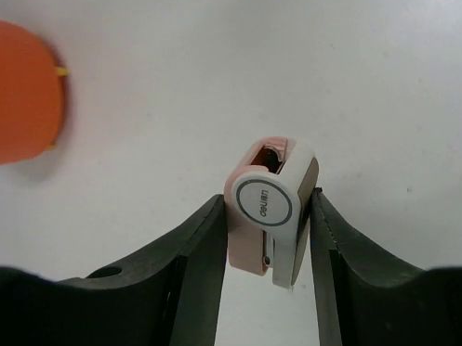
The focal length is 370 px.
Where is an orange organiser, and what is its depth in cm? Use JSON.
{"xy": [23, 83], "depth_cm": 33.3}
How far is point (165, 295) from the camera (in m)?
0.067
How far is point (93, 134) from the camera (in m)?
0.383
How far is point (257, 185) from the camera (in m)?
0.125
